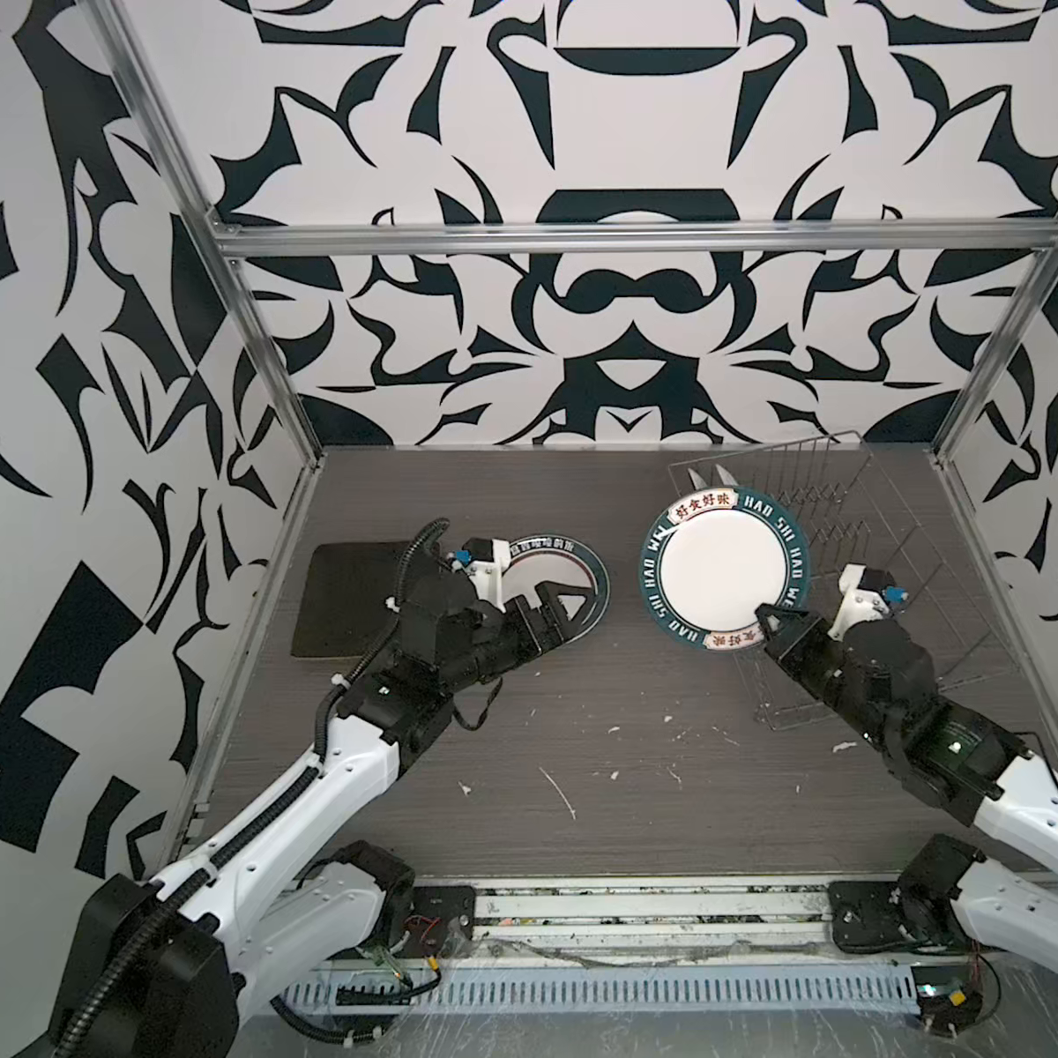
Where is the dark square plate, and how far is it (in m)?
(327, 569), 1.049 m
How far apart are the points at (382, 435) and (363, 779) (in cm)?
84.5
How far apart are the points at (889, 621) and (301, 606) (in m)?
0.820
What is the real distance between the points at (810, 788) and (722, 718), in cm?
13.8
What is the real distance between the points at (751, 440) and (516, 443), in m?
0.455
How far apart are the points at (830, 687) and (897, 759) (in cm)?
9.2
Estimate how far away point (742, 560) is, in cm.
80.9
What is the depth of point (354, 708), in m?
0.573
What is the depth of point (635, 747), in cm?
89.7
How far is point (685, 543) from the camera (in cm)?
83.0
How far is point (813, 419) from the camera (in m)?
1.257
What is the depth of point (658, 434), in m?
1.276
